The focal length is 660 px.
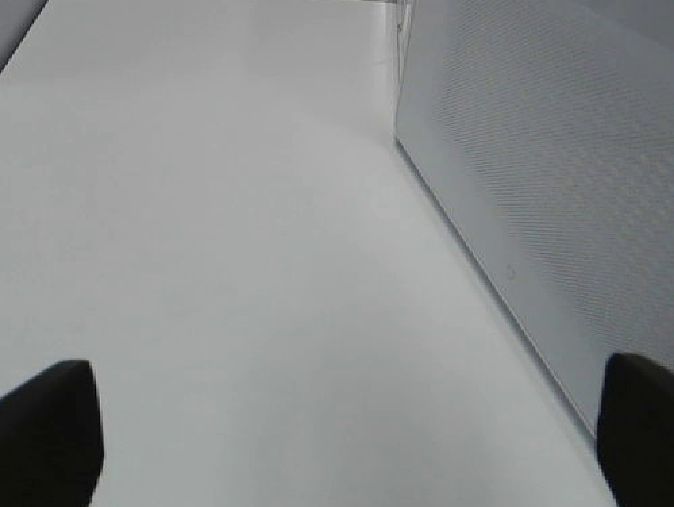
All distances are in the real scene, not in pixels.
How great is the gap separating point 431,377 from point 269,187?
19.3 centimetres

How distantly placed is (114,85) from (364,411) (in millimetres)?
363

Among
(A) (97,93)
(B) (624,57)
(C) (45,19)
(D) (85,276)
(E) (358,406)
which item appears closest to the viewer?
(B) (624,57)

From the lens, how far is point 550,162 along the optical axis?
35.4cm

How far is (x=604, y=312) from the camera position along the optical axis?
34.2 cm

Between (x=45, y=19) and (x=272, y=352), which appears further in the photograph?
(x=45, y=19)

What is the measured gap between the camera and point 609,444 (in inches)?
4.64

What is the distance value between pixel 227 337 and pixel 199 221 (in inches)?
3.98

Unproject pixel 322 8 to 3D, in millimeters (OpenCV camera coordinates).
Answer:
(-15, -248, 672)

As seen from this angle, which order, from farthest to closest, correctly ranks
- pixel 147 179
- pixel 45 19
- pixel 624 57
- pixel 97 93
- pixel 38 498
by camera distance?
1. pixel 45 19
2. pixel 97 93
3. pixel 147 179
4. pixel 624 57
5. pixel 38 498

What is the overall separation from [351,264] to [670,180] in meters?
0.227

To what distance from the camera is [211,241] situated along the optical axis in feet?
1.532

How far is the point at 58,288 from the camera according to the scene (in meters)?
0.436

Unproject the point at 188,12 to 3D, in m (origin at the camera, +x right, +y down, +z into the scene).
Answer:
(-0.145, -0.236, 0.654)

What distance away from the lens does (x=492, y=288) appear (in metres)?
0.452

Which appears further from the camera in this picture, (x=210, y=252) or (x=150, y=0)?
(x=150, y=0)

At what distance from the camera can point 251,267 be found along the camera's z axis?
1.489 feet

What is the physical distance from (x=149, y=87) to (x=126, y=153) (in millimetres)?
85

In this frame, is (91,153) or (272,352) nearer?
(272,352)

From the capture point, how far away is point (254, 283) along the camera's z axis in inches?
17.55

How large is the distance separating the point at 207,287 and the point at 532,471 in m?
0.228

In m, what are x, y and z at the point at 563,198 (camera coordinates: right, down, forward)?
(0.120, -0.029, 0.350)

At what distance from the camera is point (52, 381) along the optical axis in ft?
0.350
